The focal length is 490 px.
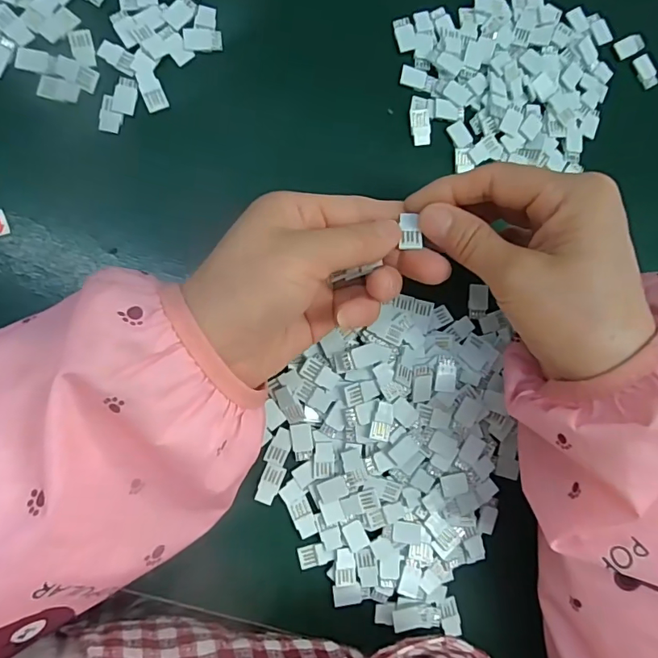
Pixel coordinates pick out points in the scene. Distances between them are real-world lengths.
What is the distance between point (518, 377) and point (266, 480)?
14.2cm

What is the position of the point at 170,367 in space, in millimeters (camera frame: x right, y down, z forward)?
(-59, 14, 180)

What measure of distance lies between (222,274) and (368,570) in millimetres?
184

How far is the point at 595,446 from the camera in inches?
7.33

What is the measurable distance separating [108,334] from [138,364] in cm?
1.5

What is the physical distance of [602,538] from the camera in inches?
8.20

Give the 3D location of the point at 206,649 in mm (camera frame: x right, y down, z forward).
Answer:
(-56, 147, 222)

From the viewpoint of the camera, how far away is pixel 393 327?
0.27 meters

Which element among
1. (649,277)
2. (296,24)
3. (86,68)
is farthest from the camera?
(296,24)

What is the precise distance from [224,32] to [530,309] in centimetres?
22.9

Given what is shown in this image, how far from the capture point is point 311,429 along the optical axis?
268 millimetres

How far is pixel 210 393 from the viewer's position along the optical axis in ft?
0.62

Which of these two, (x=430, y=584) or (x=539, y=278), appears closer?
(x=539, y=278)

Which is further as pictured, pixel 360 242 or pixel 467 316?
pixel 467 316

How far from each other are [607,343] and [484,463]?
0.377 feet

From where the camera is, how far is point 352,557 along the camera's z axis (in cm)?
26.8

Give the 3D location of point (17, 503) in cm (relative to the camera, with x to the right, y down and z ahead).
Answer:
(-10.9, 6.1, 17.1)

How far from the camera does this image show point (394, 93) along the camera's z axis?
0.29 m

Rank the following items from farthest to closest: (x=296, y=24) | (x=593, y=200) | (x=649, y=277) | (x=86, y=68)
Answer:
(x=296, y=24) > (x=86, y=68) > (x=649, y=277) > (x=593, y=200)

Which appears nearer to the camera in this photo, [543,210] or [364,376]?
[543,210]

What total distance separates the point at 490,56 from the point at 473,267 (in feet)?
0.52

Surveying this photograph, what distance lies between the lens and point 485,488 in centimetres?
27.9

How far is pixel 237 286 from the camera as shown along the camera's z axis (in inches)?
7.64
